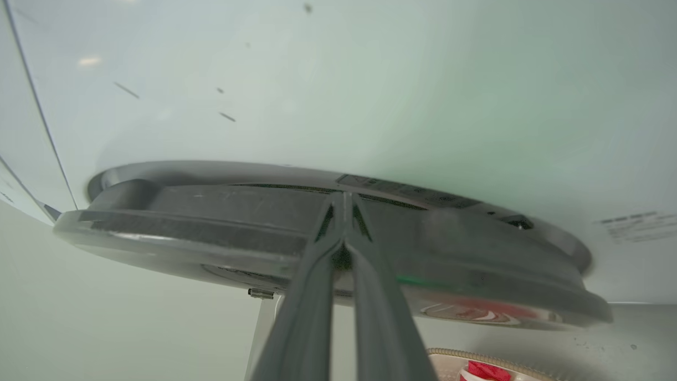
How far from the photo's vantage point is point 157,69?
0.081m

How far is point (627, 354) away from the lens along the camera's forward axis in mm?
407

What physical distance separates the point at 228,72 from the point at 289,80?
0.059 feet

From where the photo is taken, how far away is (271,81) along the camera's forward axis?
0.079 m

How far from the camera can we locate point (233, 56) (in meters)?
0.073

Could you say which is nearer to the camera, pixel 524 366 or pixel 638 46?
pixel 638 46

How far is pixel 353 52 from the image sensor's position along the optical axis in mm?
68

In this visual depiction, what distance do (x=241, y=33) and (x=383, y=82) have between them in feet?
0.127

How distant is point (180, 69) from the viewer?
0.080m

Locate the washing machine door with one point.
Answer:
(208, 216)

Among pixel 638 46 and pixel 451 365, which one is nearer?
pixel 638 46

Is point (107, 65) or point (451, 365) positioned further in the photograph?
point (451, 365)

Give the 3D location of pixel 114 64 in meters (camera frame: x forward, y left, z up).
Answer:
(0.082, 0.070, 0.039)

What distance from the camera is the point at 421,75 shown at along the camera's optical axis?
0.073 metres

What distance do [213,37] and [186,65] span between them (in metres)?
0.016

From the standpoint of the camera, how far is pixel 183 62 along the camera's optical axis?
0.078 meters

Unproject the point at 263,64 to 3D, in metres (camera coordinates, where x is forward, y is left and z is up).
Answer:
(0.074, 0.021, 0.035)

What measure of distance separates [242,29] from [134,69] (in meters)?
0.043
